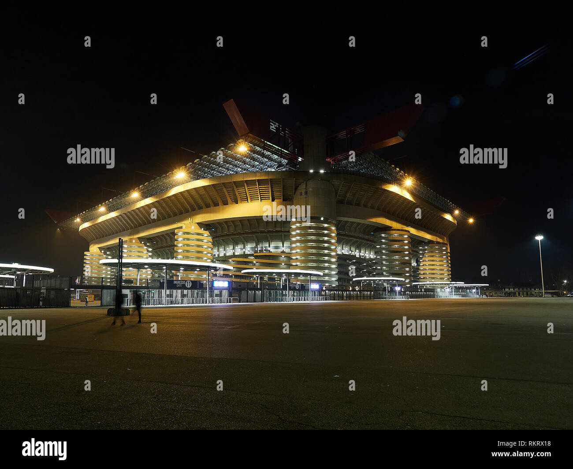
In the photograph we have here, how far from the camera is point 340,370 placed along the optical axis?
19.4 feet

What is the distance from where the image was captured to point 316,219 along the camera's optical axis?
79500 mm

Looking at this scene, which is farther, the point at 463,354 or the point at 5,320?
the point at 5,320

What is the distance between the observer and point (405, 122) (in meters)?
71.8

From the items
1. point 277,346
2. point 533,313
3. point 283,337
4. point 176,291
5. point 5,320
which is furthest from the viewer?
point 176,291

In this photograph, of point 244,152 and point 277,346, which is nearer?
point 277,346

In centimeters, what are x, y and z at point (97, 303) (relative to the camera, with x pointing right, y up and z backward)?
(-1980, -723, -4281)

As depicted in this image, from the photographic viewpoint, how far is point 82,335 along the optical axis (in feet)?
36.2

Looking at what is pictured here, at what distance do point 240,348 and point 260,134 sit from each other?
66.2 m

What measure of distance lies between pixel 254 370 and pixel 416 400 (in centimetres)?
247

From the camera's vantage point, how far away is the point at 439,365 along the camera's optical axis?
634 centimetres

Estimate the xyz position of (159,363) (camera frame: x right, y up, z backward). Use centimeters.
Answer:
(-204, -207, -656)

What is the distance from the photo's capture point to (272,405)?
4.10 meters

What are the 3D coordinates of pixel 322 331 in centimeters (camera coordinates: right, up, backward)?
(109, -289, -1219)

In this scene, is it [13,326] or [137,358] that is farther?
[13,326]

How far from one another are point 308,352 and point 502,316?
13.6 m

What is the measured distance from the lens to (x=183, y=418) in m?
3.71

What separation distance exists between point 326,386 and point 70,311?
23.6m

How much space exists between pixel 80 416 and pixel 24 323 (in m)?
14.2

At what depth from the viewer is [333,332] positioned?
11.8m

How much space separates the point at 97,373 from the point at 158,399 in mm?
1929

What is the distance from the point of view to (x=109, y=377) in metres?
5.46

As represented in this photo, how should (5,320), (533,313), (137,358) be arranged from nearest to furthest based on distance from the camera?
(137,358) → (5,320) → (533,313)
